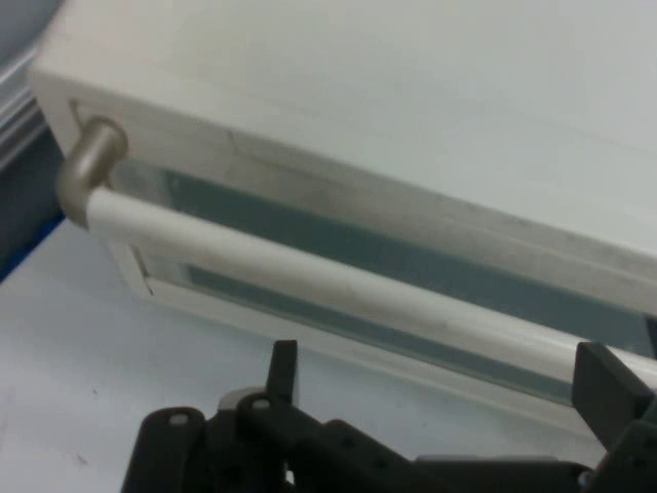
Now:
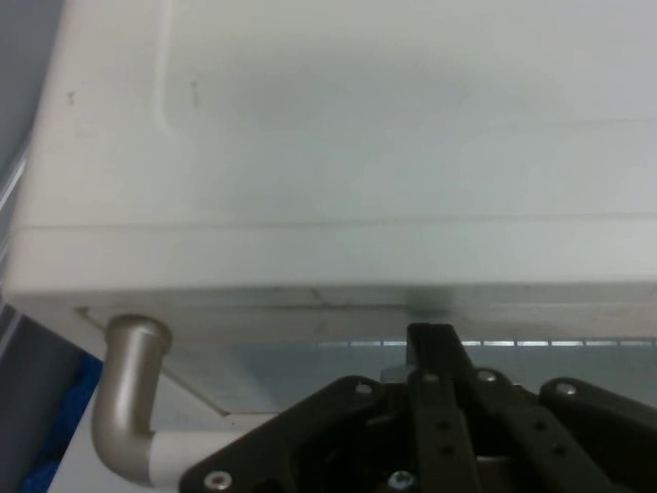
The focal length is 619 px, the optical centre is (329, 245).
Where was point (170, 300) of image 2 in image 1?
[136, 112]
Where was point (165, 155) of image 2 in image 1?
[163, 22]
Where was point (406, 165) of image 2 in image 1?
[317, 79]
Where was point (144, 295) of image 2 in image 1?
[120, 102]
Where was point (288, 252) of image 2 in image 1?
[222, 105]
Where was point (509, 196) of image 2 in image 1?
[373, 118]
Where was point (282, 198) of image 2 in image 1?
[230, 72]
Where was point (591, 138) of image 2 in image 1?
[437, 101]
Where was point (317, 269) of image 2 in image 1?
[237, 120]
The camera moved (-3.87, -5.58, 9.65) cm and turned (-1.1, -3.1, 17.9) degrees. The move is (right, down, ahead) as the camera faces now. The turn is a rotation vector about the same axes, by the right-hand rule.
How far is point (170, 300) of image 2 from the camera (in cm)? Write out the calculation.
In image 1: (136, 112)
Lens distortion: small
With the camera's turn undone = (136, 112) rotated by (1.1, 3.1, -17.9) degrees = (138, 162)
Parallax in y = 162 - 300 = -138 px
Pixels from centre = 162 - 245 = -83 px
Depth = (focal length · move down - pixels from centre · move ahead) / parallax = (619 · (-5.58) - (-83) · 9.65) / (-138) = (-3454.02 - (-800.95)) / (-138) = -2653.07 / (-138) = 19.2 cm
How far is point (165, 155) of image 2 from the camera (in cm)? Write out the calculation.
In image 1: (163, 22)
Lens distortion: small
With the camera's turn undone = (163, 22) rotated by (1.1, 3.1, -17.9) degrees = (136, 69)
Parallax in y = 69 - 155 = -86 px
Pixels from centre = 69 - 245 = -176 px
Depth = (focal length · move down - pixels from centre · move ahead) / parallax = (619 · (-5.58) - (-176) · 9.65) / (-86) = (-3454.02 - (-1698.4)) / (-86) = -1755.62 / (-86) = 20.4 cm
